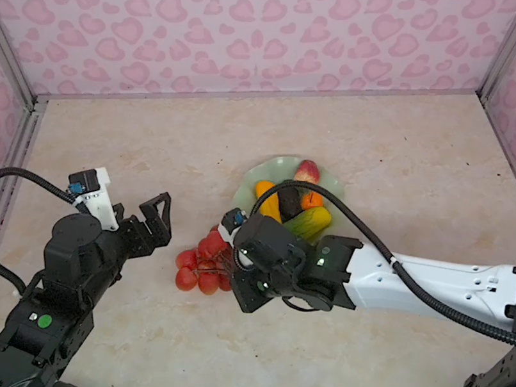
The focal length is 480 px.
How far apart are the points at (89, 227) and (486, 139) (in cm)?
98.2
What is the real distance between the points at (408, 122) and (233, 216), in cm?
64.2
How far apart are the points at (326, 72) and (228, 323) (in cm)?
66.1
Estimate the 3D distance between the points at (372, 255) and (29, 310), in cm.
40.2
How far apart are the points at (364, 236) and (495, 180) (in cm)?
64.1
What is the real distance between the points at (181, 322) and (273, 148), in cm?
44.4
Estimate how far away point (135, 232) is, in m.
0.66
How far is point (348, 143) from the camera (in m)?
1.15
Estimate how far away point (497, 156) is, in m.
1.11
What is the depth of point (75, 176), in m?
0.65
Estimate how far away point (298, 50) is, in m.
1.17
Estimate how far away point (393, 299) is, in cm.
54.1
